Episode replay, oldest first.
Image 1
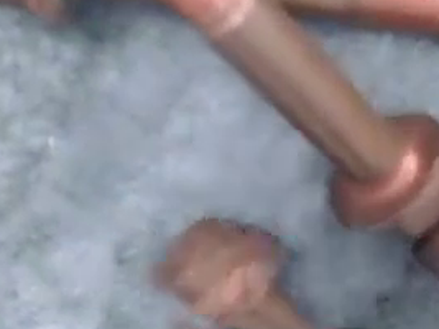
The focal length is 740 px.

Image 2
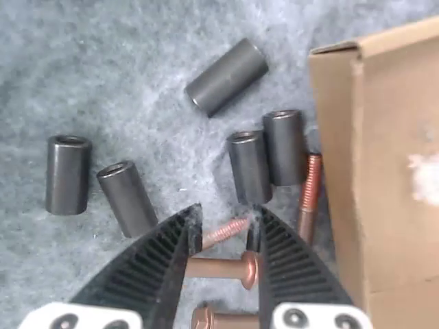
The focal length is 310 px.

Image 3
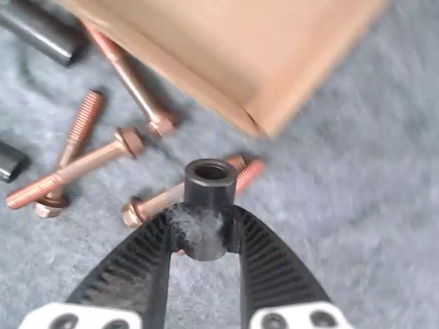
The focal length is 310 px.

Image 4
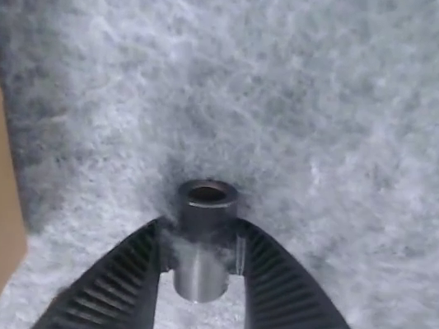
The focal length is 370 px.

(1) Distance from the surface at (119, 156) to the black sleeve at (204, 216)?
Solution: That's roughly 3.2 cm.
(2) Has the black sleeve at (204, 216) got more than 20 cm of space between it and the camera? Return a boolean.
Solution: False
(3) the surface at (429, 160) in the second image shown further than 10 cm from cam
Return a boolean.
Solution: True
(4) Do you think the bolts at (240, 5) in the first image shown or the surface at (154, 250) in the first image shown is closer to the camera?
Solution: The nearer one is the bolts at (240, 5) in the first image shown.
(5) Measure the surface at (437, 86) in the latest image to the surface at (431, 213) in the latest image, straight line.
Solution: It comes to 3.9 cm.
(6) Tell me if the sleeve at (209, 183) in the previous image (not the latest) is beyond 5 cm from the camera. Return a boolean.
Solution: True
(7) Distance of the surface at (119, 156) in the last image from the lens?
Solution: Maybe 11.1 cm.
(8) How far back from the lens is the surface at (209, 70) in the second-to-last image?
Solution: It's about 15.7 cm away.
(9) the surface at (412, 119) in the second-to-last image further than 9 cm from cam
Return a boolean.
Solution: True
